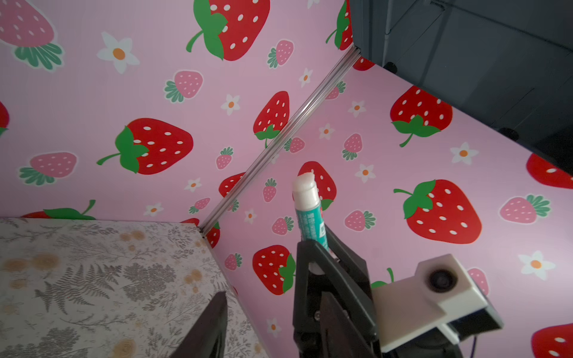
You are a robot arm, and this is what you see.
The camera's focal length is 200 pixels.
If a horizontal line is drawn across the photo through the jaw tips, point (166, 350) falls below it.
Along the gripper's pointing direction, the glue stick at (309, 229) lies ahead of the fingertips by 0.070 metres.
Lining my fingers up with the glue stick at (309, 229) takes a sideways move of 0.025 metres to the right.
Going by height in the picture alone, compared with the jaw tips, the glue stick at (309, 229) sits higher.
